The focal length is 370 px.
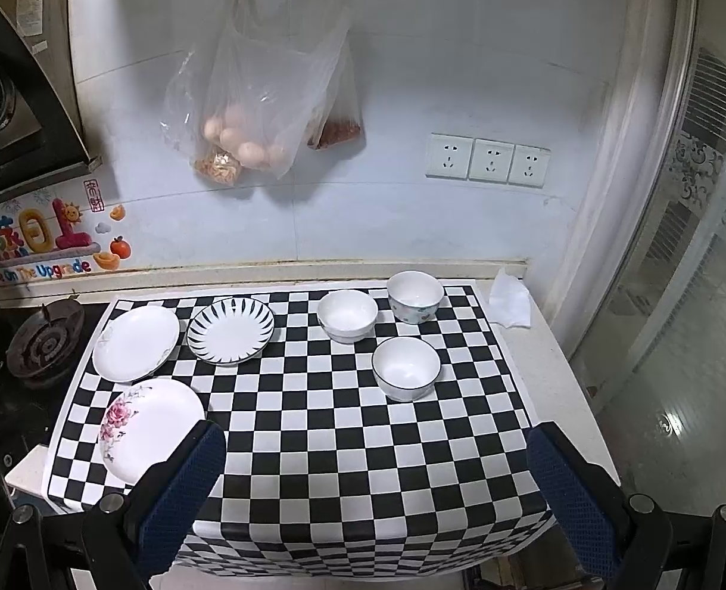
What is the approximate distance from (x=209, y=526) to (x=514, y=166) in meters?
0.816

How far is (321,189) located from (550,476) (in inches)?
26.40

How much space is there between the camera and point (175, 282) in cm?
79.3

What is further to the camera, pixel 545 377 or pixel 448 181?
pixel 448 181

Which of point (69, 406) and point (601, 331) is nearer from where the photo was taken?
point (69, 406)

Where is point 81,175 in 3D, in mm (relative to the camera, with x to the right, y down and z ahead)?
(-538, -238, 524)

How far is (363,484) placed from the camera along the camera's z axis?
0.468 metres

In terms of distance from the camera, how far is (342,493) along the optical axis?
45.7cm

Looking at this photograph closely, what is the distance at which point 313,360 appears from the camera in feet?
2.103

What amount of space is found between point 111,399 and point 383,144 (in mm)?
691

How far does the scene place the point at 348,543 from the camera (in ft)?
1.371

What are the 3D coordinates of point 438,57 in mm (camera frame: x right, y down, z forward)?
(123, -410, 527)

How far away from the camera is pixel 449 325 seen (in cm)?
71.8

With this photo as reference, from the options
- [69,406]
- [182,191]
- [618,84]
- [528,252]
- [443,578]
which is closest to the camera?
[618,84]

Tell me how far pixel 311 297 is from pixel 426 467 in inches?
16.75

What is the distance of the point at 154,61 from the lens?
480 mm

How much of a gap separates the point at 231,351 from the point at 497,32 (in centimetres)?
75.2

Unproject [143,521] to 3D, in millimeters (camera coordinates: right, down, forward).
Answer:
(-51, 50, 61)

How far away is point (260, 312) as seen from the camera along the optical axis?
2.352 feet

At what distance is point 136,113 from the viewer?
541mm

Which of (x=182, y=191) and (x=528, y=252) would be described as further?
(x=528, y=252)

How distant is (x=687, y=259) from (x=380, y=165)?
0.584 metres

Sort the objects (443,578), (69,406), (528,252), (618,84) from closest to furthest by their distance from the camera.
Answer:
1. (618,84)
2. (69,406)
3. (528,252)
4. (443,578)
